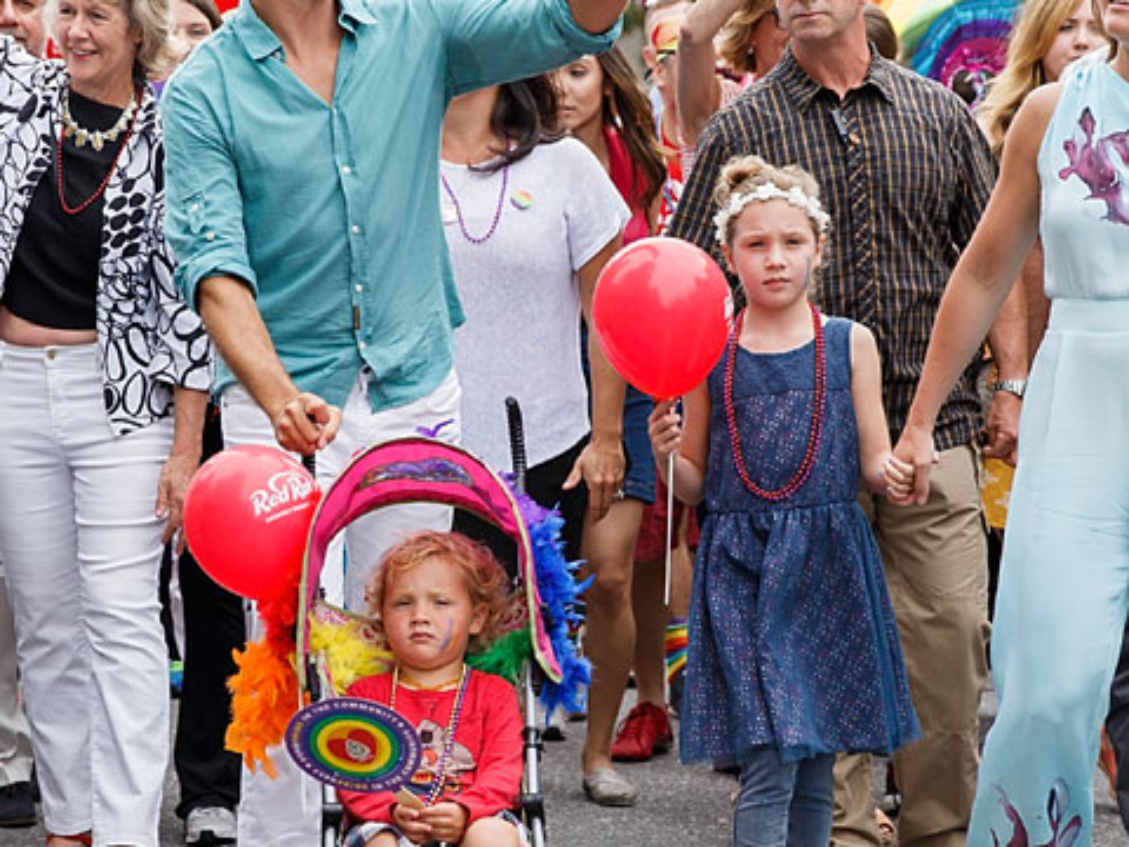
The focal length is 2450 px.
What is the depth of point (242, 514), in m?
5.08
